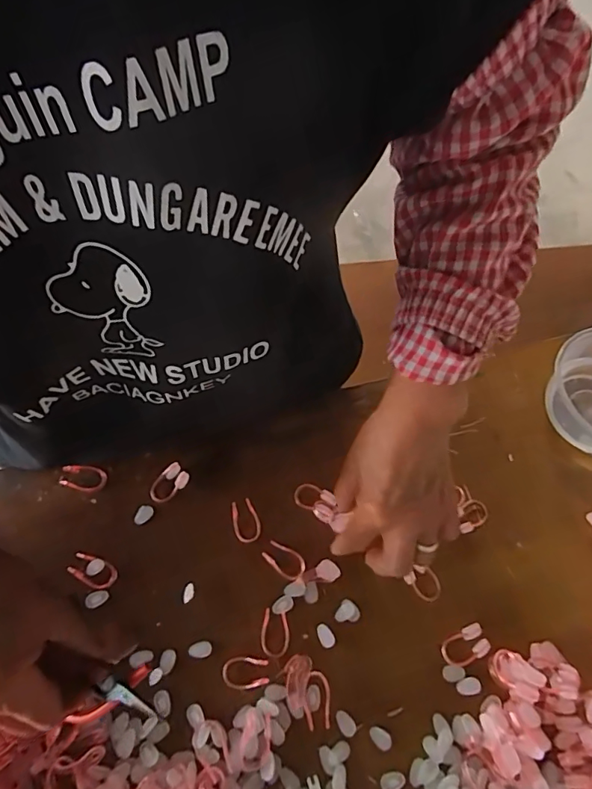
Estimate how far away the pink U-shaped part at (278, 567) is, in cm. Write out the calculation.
Edges: (269, 541), (306, 570)
Physical size ≈ 3.8 cm
Size in pixels = sqrt((306 - 269)^2 + (570 - 541)^2) = 47 px
Focal length ≈ 480 px
Distance = focal length * physical size / size in pixels = 480 * 3.8 / 47 = 38.8 cm
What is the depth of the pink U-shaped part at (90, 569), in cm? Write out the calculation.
Edges: (75, 554), (117, 579)
Physical size ≈ 4.0 cm
Size in pixels = sqrt((117 - 75)^2 + (579 - 554)^2) = 49 px
Distance = focal length * physical size / size in pixels = 480 * 4.0 / 49 = 39.2 cm
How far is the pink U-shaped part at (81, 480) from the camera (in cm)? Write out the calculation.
Edges: (61, 470), (107, 482)
Physical size ≈ 4.1 cm
Size in pixels = sqrt((107 - 61)^2 + (482 - 470)^2) = 48 px
Distance = focal length * physical size / size in pixels = 480 * 4.1 / 48 = 41.0 cm
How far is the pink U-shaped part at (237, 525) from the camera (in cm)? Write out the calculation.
Edges: (234, 502), (248, 544)
Physical size ≈ 3.7 cm
Size in pixels = sqrt((248 - 234)^2 + (544 - 502)^2) = 44 px
Distance = focal length * physical size / size in pixels = 480 * 3.7 / 44 = 40.4 cm
